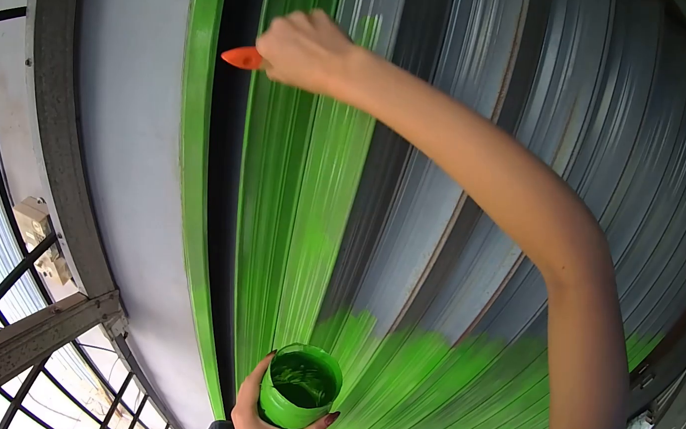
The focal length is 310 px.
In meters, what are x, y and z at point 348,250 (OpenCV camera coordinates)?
(0.009, 0.059, 0.501)

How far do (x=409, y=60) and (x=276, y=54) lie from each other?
0.199 metres

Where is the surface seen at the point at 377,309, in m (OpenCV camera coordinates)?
(0.072, 0.191, 0.597)

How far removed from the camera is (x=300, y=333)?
24.96 inches

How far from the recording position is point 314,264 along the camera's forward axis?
1.757 feet

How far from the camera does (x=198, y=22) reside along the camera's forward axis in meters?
0.267

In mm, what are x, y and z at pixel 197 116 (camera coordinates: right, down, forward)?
(-177, -121, 332)

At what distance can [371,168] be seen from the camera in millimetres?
418

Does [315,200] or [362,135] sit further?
[315,200]

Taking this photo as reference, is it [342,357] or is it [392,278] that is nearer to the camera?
[392,278]

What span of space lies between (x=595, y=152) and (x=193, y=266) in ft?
2.464

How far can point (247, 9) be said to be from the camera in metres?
0.312

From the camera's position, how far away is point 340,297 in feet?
1.924

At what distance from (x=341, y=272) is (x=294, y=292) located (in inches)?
5.47

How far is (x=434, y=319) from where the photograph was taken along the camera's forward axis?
0.634m

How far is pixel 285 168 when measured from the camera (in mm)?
467

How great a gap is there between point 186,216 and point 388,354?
575mm

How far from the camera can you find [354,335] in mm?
670

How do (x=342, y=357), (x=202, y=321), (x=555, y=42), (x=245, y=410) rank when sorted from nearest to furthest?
(x=245, y=410) → (x=555, y=42) → (x=202, y=321) → (x=342, y=357)

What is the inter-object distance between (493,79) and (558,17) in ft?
0.633

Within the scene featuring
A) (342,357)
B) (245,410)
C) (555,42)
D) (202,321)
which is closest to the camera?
(245,410)

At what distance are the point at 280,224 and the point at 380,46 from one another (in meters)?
0.338

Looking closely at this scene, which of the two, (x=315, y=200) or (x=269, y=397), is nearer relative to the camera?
(x=269, y=397)
